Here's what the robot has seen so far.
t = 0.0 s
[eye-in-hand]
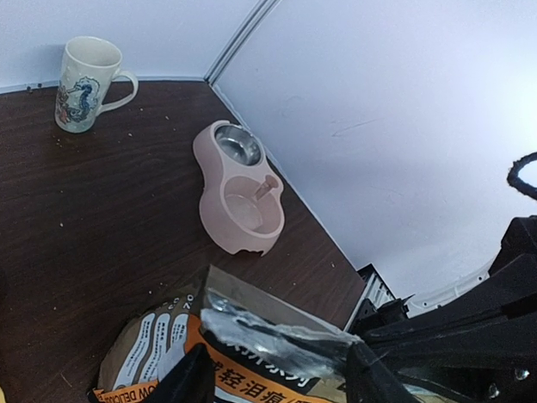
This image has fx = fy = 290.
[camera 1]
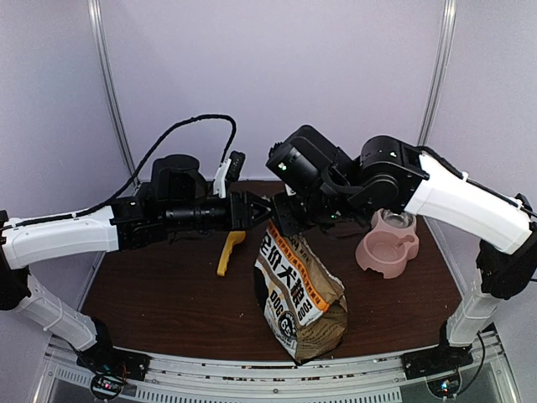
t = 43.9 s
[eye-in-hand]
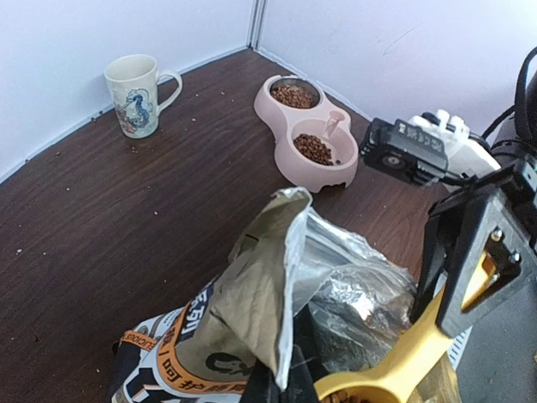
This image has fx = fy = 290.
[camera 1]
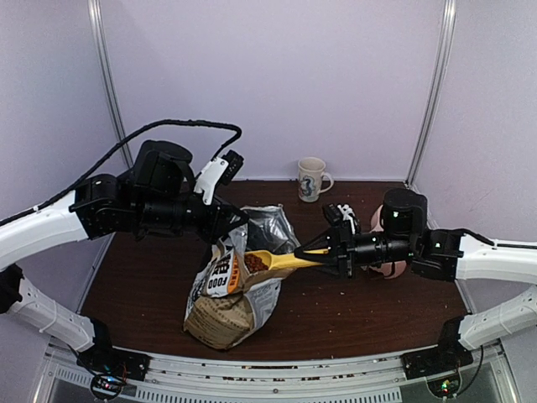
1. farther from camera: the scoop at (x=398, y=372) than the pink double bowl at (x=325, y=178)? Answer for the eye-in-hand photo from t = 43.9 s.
No.
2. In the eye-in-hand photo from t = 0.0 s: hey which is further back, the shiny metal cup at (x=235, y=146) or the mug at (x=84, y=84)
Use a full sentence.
Between the shiny metal cup at (x=235, y=146) and the mug at (x=84, y=84), the object deeper in the scene is the shiny metal cup.
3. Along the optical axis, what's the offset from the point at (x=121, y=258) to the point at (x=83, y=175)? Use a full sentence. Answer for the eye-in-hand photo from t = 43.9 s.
The distance from the camera to the point at (x=83, y=175) minus the distance to the point at (x=121, y=258) comes out to 6 cm.
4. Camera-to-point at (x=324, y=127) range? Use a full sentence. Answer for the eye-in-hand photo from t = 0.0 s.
Looking through the camera, the point at (x=324, y=127) is about 69 cm away.
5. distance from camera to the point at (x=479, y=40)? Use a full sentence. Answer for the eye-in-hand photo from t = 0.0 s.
The z-distance from the camera to the point at (x=479, y=40) is 43 cm.
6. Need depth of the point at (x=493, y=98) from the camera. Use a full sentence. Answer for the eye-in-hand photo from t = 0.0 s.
Measured from the camera, the point at (x=493, y=98) is 45 cm away.
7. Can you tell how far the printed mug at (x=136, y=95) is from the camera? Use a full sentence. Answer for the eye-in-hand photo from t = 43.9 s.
The z-distance from the camera to the printed mug at (x=136, y=95) is 43 cm.
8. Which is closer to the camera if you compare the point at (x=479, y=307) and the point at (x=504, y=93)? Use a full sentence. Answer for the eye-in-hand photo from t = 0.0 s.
When the point at (x=479, y=307) and the point at (x=504, y=93) are compared by distance to the camera, the closer is the point at (x=479, y=307).
